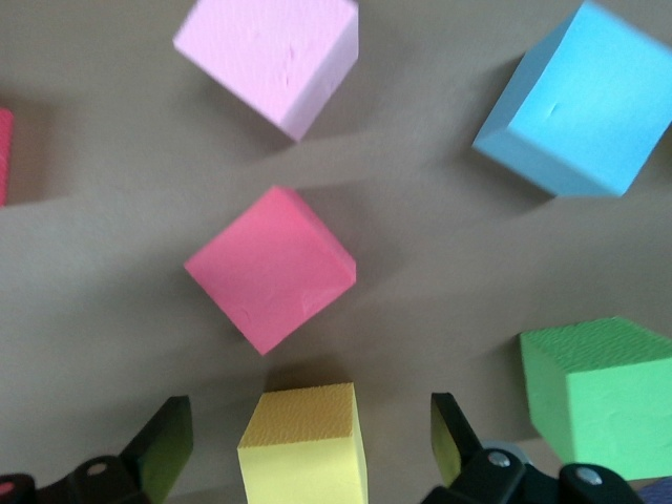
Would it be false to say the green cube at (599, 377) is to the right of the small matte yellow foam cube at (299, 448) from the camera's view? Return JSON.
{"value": "no"}
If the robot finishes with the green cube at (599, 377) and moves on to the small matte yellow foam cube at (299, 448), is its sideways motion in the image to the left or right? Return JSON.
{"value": "left"}
